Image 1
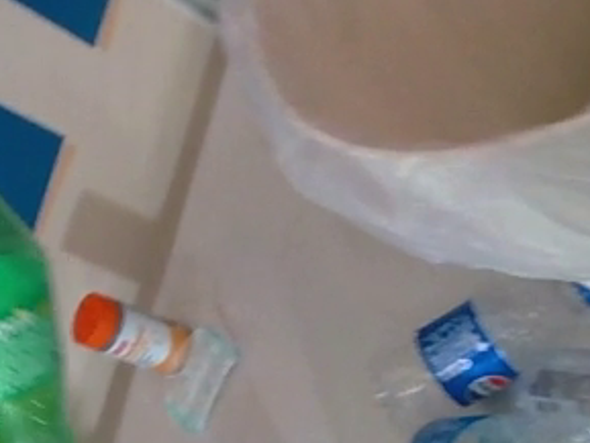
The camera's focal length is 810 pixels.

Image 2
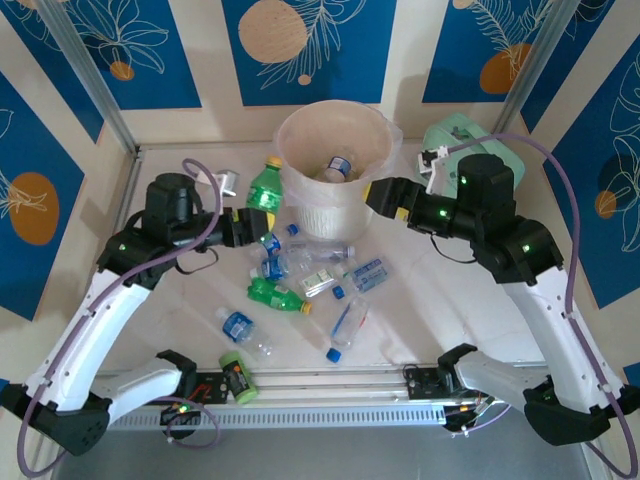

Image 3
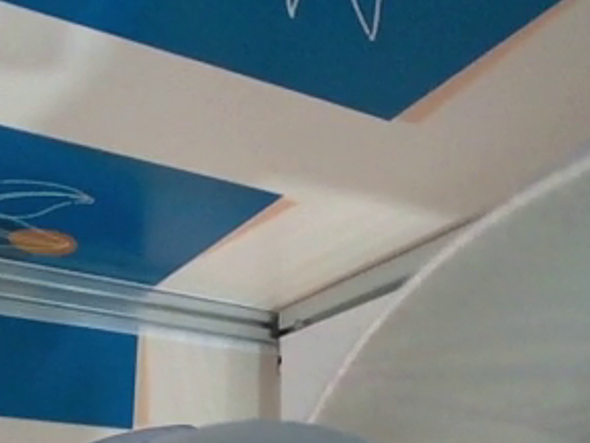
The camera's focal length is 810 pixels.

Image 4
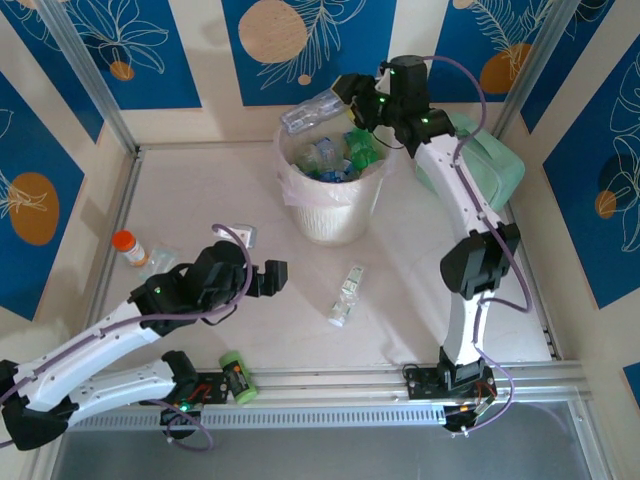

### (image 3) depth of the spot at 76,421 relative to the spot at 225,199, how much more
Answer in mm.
I'd say 136mm.

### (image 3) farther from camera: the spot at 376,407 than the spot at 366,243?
No.

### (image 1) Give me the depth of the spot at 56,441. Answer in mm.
268mm from the camera.

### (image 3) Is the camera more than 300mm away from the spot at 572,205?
No.

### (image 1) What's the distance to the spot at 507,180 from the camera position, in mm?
Somewhere near 213mm.

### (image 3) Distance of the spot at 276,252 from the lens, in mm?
The depth is 716mm.

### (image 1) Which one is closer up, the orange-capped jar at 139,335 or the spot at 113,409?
the orange-capped jar at 139,335

